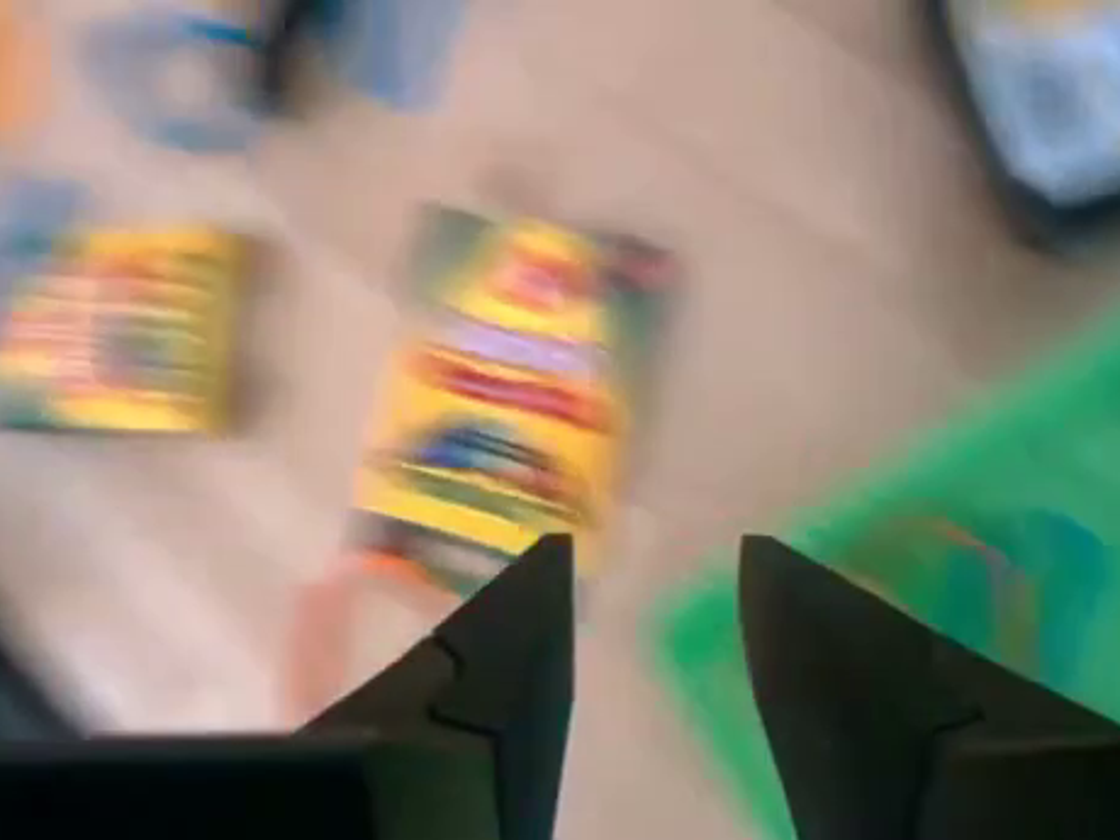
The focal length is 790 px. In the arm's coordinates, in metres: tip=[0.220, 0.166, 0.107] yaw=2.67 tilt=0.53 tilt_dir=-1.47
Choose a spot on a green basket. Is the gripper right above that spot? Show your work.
Green basket: at (1084, 536)
Going straight down, the gripper lands at: (759, 534)
Offset right in the image ≈ 0.081 m
Offset up in the image ≈ 0.001 m
Image right, in the arm's axes = (cos(yaw), sin(yaw)) = (cos(2.67), sin(2.67)) = (-0.891, 0.454)
Image up, in the arm's axes = (-sin(yaw), cos(yaw)) = (-0.454, -0.891)
Move = offset right · image right + offset up · image up = 0.081 · (-0.891, 0.454) + 0.001 · (-0.454, -0.891) = (-0.073, 0.036) m
Target = tip + move = (0.220, 0.166) + (-0.073, 0.036) = (0.147, 0.202) m
Length of the move = √((-0.073)² + 0.036²) = 0.081 m
Lined up (within 0.02 m)? 0.081 ≥ 0.02, so no
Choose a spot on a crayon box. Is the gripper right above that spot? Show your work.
Crayon box: at (500, 388)
Going straight down, the gripper lands at: (759, 534)
Offset right in the image ≈ -0.075 m
Offset up in the image ≈ 0.043 m
Image right, in the arm's axes = (cos(yaw), sin(yaw)) = (cos(2.67), sin(2.67)) = (-0.891, 0.454)
Image up, in the arm's axes = (-sin(yaw), cos(yaw)) = (-0.454, -0.891)
Move = offset right · image right + offset up · image up = -0.075 · (-0.891, 0.454) + 0.043 · (-0.454, -0.891) = (0.047, -0.072) m
Target = tip + move = (0.220, 0.166) + (0.047, -0.072) = (0.267, 0.094) m
Length of the move = √(0.047² + (-0.072)²) = 0.086 m
Lined up (within 0.02 m)? 0.086 ≥ 0.02, so no
